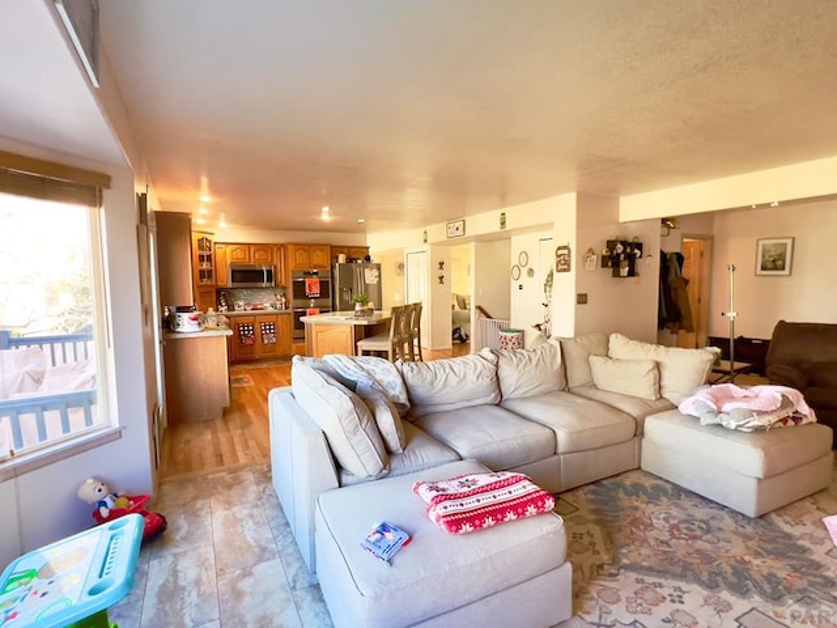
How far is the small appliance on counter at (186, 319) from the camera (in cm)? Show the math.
Edge pixels: (168, 316), (204, 316)
True span ≈ 36.0 cm
Span in the image = 204 - 168 = 36 px
Focal length ≈ 440 px
Depth = focal length * true span / span in the image = 440 * 36.0 / 36 = 440.0 cm
